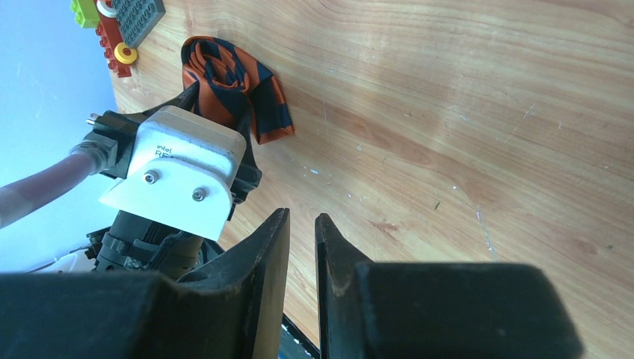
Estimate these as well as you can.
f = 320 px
What's the camera's distance to the spot at (462, 285)? Tell me briefly. Answer: The z-distance from the camera to the spot at (462, 285) is 33 mm.
Compute the depth of the spot at (201, 43) in camera coordinates. Tell me briefly. Answer: The depth of the spot at (201, 43) is 277 mm.
Tell me the distance from the viewpoint to the spot at (306, 233). Tell me briefly. Answer: Relative to the camera, the spot at (306, 233) sits at a depth of 303 mm.
